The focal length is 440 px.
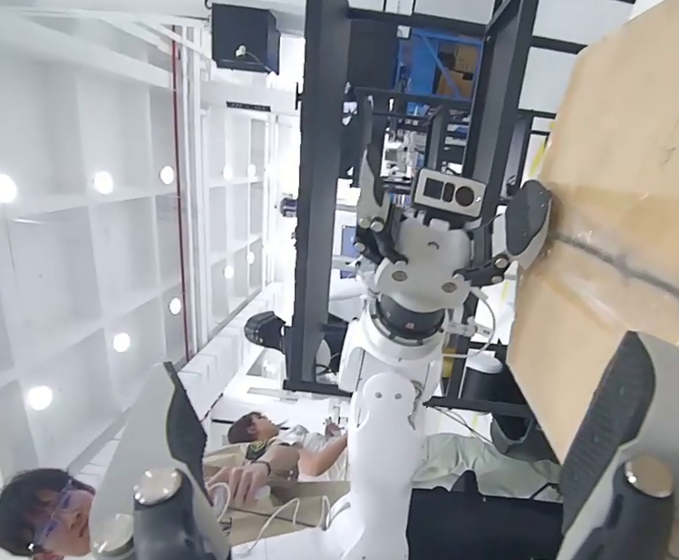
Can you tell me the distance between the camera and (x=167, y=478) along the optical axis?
0.078m

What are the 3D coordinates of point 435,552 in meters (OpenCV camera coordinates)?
(0.197, 0.581, 0.859)

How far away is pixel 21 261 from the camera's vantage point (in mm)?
4051

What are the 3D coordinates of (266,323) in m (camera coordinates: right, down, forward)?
(-0.273, 0.188, 1.751)

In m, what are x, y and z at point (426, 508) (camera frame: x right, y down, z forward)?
(0.191, 0.522, 0.930)

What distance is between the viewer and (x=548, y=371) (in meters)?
0.270

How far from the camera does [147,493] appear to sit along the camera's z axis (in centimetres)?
7.6

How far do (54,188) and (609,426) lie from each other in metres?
5.048

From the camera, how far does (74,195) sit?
4498mm

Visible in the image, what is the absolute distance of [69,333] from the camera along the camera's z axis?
14.696 feet

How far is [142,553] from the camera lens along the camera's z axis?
0.069m

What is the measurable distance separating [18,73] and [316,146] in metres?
4.246

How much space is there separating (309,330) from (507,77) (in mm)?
587

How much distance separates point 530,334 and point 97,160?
16.994ft

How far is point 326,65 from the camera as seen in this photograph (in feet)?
2.685

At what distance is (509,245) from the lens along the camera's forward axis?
310 millimetres
